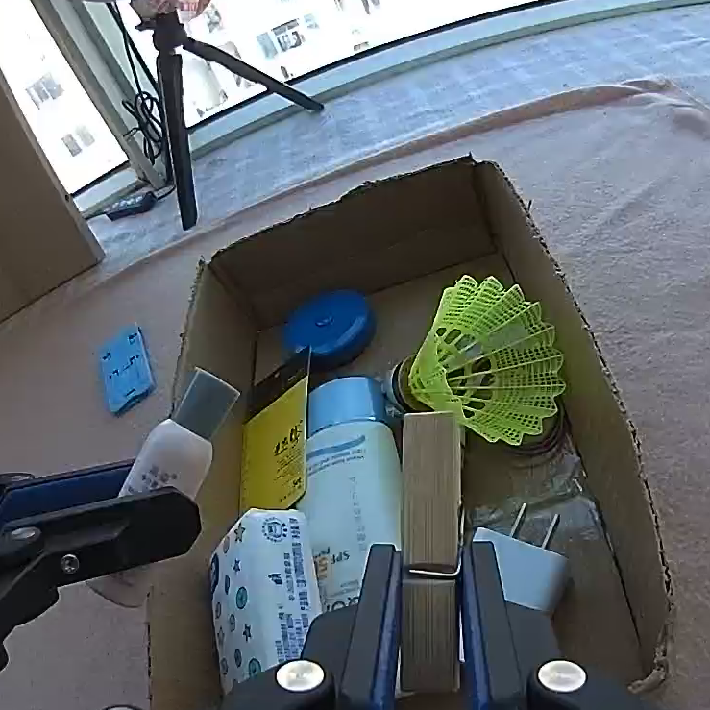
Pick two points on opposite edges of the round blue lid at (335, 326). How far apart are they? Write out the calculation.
Real size ≈ 4.9 cm
Edge pixels: (288, 354), (370, 307)
Apparent size = √((370 - 288)² + (354 - 307)²) = 95 px
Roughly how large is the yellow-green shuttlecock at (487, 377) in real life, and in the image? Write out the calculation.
Real size ≈ 5.4 cm
Edge pixels: (466, 425), (524, 299)
Apparent size = √((524 - 466)² + (425 - 299)²) = 139 px
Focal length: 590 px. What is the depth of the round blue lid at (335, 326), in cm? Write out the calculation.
Distance from the camera = focal length × real size / apparent size = 590 × 4.9 / 95 = 30.4 cm
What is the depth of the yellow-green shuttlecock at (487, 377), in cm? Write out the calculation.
Distance from the camera = focal length × real size / apparent size = 590 × 5.4 / 139 = 22.9 cm
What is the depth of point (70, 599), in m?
0.275
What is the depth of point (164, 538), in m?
0.138
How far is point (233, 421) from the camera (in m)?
0.285
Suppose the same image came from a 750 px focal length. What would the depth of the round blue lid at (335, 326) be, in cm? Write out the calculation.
Distance from the camera = focal length × real size / apparent size = 750 × 4.9 / 95 = 38.7 cm
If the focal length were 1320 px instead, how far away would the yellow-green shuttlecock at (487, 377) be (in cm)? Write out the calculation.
Distance from the camera = focal length × real size / apparent size = 1320 × 5.4 / 139 = 51.3 cm
